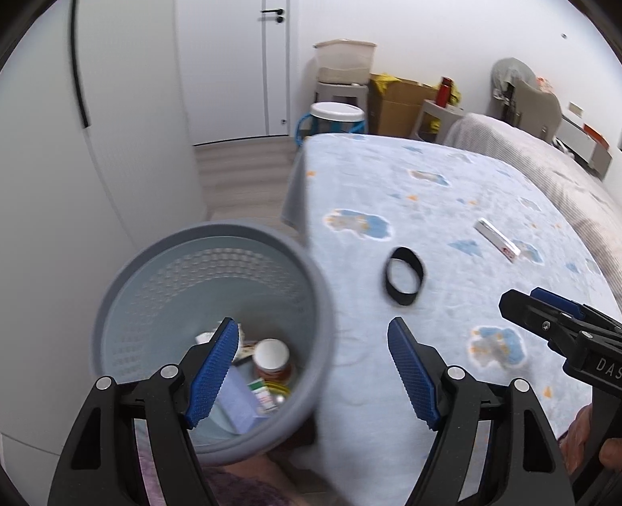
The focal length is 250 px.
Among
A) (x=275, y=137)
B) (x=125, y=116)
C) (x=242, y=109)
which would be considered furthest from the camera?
(x=275, y=137)

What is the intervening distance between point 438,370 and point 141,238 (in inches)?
26.62

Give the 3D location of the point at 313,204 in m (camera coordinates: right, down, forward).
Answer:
(0.003, -0.069, 0.346)

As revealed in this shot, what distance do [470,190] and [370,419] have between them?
457 mm

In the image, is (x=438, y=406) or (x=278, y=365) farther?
(x=278, y=365)

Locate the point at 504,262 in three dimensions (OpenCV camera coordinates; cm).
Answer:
(27.9, 1.0, 27.7)

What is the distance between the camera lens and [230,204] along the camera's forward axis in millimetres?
1138

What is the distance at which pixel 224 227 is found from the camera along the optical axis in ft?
0.945

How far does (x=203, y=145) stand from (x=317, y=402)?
203.5 centimetres

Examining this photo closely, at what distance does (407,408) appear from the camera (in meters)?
0.160

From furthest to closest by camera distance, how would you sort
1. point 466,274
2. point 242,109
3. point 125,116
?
1. point 242,109
2. point 125,116
3. point 466,274

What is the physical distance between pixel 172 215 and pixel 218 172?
771 millimetres

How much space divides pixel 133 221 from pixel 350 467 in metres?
0.640

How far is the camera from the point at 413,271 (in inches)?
10.32

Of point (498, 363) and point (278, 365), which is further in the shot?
point (278, 365)

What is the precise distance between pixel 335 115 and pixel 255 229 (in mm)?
974

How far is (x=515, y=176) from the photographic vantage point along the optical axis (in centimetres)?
52.0

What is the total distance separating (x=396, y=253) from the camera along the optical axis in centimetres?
26.8

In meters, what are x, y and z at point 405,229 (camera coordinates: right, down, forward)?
(0.127, -0.032, 0.313)

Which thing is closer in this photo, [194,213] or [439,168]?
[439,168]

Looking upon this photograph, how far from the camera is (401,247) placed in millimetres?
263

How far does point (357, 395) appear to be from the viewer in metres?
0.171

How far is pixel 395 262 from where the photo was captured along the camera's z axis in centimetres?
27.2
